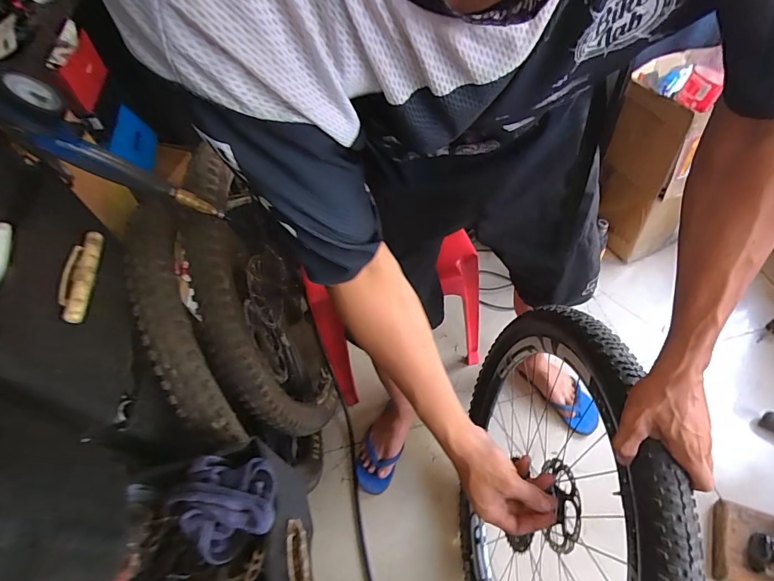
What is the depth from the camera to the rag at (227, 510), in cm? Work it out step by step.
Edges: (165, 507), (275, 508)
Actual size parallel to the image plane ≈ 13.8 cm
Apparent size = √((275 − 165)² + (508 − 507)²) = 110 px
Focal length ≈ 410 px
Distance from the camera = focal length × actual size / apparent size = 410 × 13.8 / 110 = 51.4 cm
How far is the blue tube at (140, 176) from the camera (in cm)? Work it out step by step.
Edges: (40, 135), (223, 216)
Actual size parallel to the image plane ≈ 28.4 cm
Apparent size = √((223 − 40)² + (216 − 135)²) = 200 px
Distance from the camera = focal length × actual size / apparent size = 410 × 28.4 / 200 = 58.2 cm
